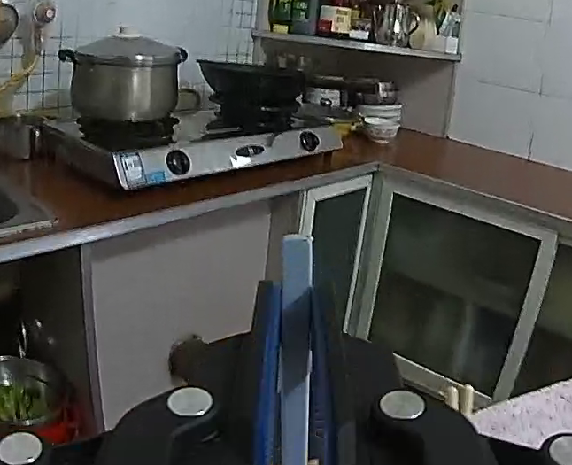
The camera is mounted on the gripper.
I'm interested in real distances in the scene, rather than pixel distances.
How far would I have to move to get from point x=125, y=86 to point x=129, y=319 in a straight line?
Roughly 19.1 in
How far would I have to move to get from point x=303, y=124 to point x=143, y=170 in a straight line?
Roughly 21.7 in
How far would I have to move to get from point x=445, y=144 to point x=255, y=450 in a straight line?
Roughly 75.4 in
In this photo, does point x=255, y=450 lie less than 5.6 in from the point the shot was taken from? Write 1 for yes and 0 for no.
1
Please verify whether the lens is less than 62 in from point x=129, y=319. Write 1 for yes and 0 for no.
1
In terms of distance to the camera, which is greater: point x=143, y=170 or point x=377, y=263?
Point x=377, y=263
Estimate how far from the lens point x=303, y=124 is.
Roughly 56.6 in
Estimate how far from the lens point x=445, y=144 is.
Roughly 73.6 in
